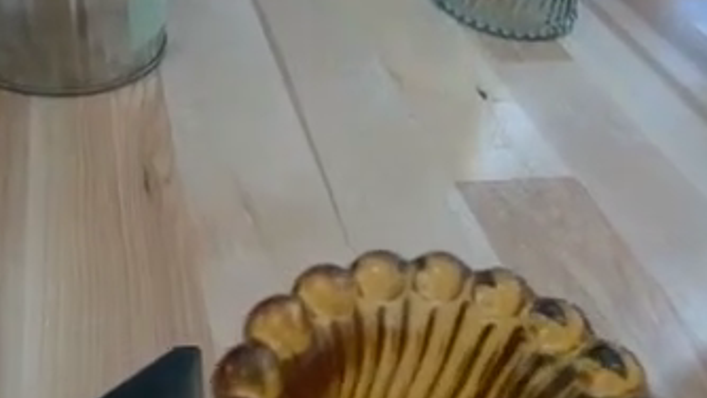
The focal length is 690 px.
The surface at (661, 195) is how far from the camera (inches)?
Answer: 10.5in or so.
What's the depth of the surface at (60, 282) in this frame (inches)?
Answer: It's roughly 7.0in from the lens.
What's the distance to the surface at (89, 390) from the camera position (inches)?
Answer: Roughly 6.1in.
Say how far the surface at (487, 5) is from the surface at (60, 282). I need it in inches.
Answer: Around 9.7in, point to point.
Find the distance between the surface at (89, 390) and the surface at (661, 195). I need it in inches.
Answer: Somewhere around 8.4in.
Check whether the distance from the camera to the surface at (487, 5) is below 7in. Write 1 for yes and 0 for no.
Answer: 0
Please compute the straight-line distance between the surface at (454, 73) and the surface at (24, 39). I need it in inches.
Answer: approx 6.9in
